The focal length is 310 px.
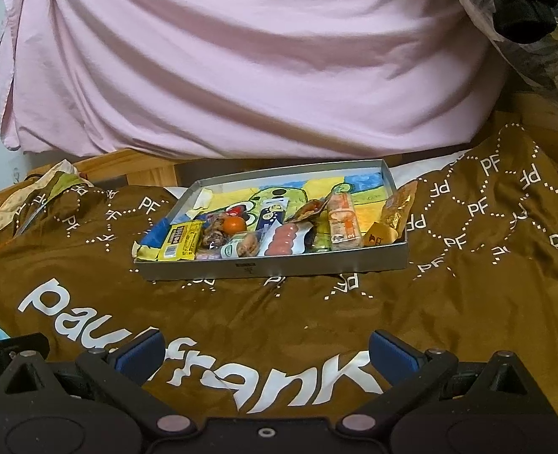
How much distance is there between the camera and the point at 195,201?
566 mm

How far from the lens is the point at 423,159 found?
20.88 inches

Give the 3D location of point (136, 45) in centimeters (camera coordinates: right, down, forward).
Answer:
(-26.9, -36.0, 49.2)

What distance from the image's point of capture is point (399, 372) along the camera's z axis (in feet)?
0.318

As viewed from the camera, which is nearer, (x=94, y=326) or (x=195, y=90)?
(x=94, y=326)

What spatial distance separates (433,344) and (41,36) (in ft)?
3.039

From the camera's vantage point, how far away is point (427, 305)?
0.239 meters

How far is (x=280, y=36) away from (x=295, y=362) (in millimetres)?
526

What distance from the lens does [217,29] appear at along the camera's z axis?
511 mm

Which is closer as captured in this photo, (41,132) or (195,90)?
(195,90)

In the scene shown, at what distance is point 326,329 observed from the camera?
0.898 ft

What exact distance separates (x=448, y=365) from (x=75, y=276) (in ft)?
1.370

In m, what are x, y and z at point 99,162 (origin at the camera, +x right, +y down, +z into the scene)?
(-0.399, -0.154, 0.617)

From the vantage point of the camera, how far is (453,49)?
1.588ft

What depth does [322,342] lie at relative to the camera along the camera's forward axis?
0.258 metres

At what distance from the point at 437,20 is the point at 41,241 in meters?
0.811

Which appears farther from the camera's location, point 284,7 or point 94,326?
point 284,7

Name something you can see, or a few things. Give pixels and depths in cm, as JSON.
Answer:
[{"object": "orange", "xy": [234, 223], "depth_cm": 43.9}, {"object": "sausages", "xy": [285, 239], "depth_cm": 37.9}, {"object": "brown blanket", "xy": [306, 315], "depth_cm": 29.9}, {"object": "yellow bar", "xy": [182, 242], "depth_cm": 42.3}, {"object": "gold packet", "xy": [396, 212], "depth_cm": 35.3}, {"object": "tray", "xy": [272, 266], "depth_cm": 35.5}]
